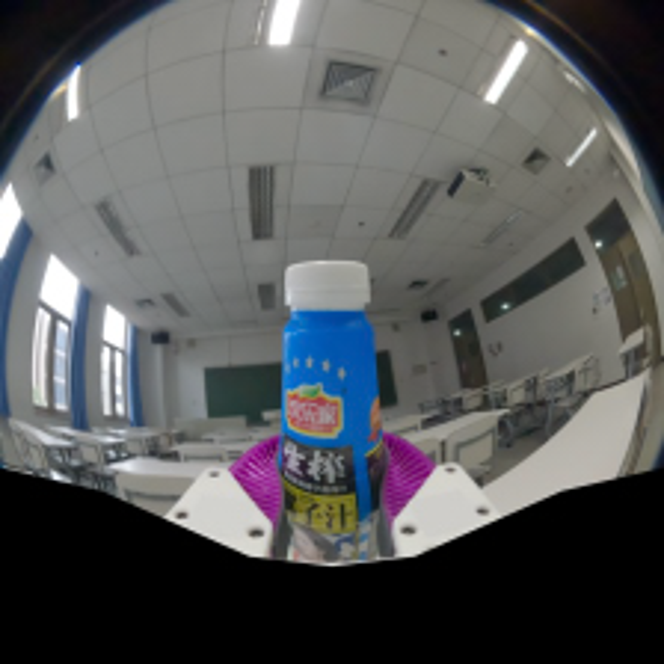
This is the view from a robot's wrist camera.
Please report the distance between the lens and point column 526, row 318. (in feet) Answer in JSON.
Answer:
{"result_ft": 14.1}
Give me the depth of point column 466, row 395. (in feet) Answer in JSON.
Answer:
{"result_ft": 12.6}
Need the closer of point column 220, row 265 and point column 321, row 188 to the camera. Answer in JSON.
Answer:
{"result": "point column 321, row 188"}
